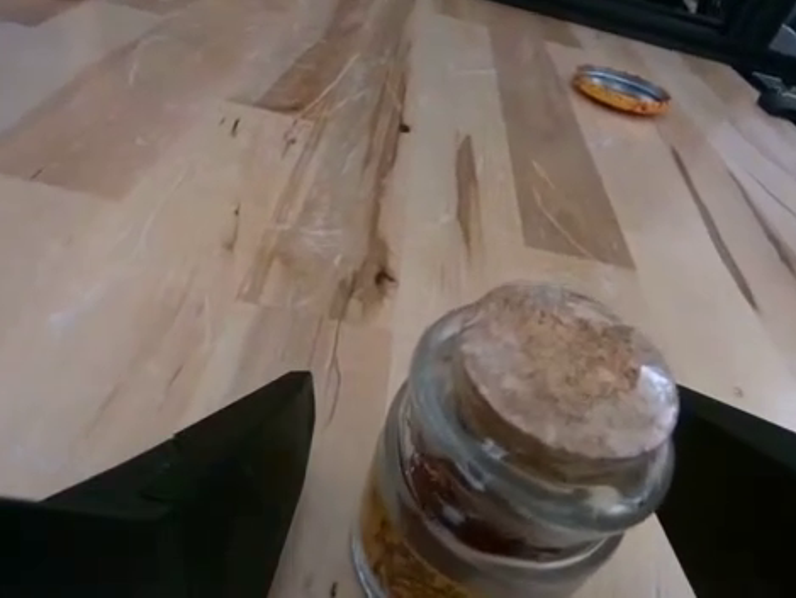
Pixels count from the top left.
If the round disc @ <616, 90> were removed, would the number of items to the left of the gripper, from the camera's view, go down? no
Pulled directly away from the camera, would the round disc @ <616, 90> lead the way ahead of the cork-topped jar @ <538, 437>? yes
Should an alarm that triggers when the round disc @ <616, 90> is right of the gripper in the camera view stay silent? no
If the gripper ignored the item closer to the image's top edge, which of the round disc @ <616, 90> or the cork-topped jar @ <538, 437> would it pick? the cork-topped jar
